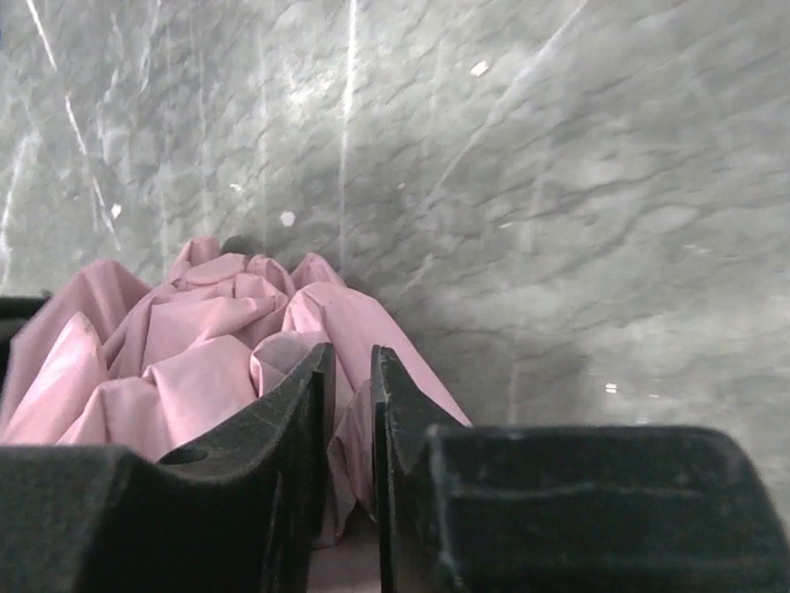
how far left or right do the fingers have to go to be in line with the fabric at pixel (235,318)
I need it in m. left 0.040m
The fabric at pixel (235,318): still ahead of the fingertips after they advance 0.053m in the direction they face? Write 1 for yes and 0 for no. 0
